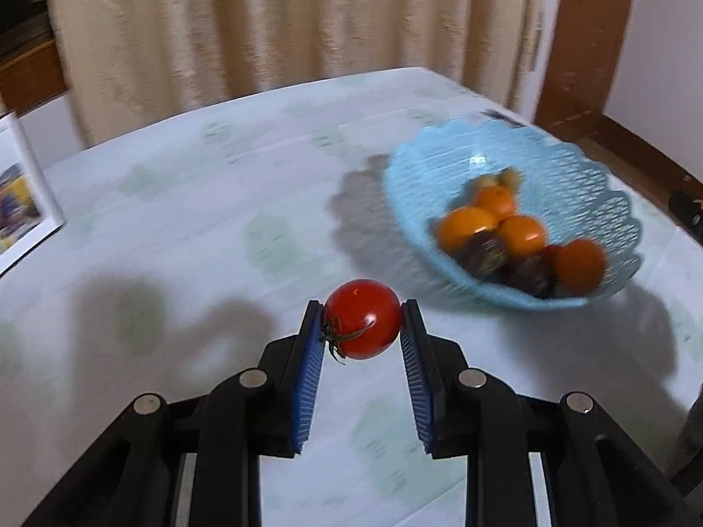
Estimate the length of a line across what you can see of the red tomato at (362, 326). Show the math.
True size ≈ 2.7 cm
Endpoints: (362, 279), (362, 359)
Apparent size = 359 − 279 = 80 px
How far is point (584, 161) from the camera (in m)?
0.290
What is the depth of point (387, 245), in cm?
28.2
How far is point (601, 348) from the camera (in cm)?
20.5
